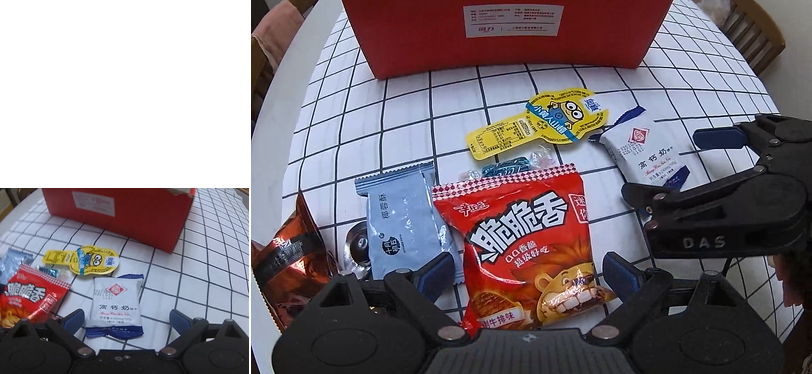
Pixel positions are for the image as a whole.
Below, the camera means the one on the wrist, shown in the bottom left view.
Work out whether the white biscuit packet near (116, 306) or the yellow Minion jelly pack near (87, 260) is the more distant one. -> It would be the yellow Minion jelly pack.
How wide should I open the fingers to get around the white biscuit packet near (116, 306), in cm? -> Something like 5.4 cm.
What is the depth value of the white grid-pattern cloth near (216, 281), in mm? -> The camera is 193 mm from the white grid-pattern cloth near (216, 281).
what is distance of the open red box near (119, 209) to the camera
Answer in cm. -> Roughly 18.4 cm.
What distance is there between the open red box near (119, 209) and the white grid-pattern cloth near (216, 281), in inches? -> Around 7.2 in, point to point.
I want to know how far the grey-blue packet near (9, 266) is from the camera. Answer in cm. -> It's about 17.0 cm away.
